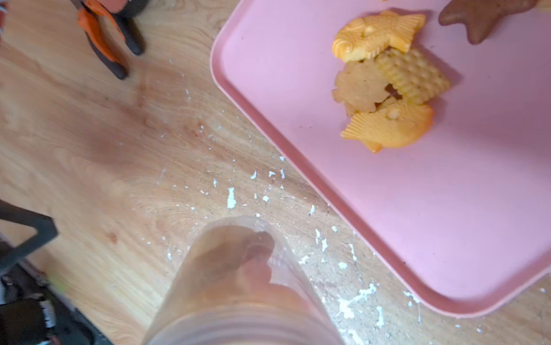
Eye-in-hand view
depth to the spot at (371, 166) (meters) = 0.254
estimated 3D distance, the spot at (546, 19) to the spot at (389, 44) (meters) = 0.095
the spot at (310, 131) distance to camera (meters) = 0.273
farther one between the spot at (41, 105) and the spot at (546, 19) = spot at (41, 105)
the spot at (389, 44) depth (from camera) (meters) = 0.242
